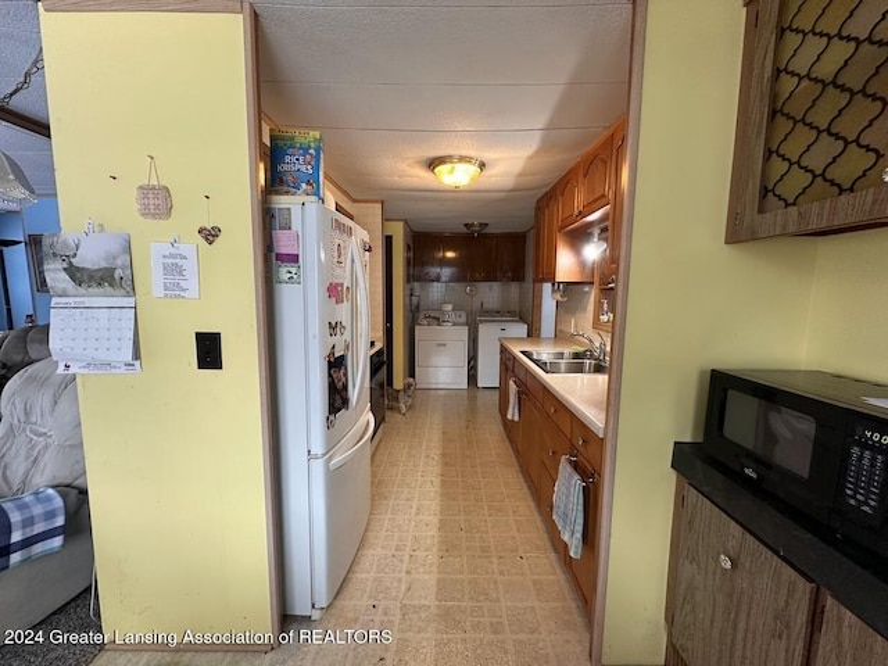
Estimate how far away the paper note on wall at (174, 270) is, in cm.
120.8
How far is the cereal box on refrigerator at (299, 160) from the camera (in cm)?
136.2
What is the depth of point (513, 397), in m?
2.684
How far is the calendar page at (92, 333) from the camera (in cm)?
121.4
